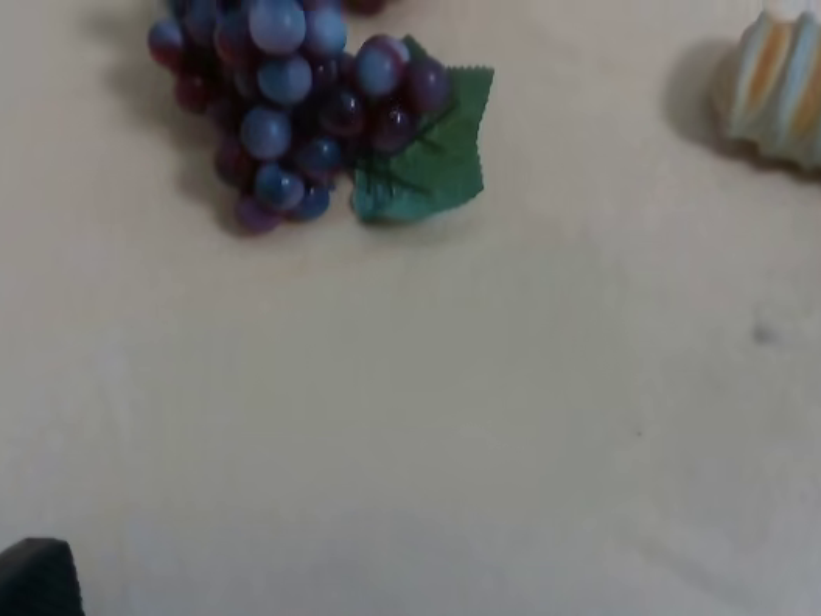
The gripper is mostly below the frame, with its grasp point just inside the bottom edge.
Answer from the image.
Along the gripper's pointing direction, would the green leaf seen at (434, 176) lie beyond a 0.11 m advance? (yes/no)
yes

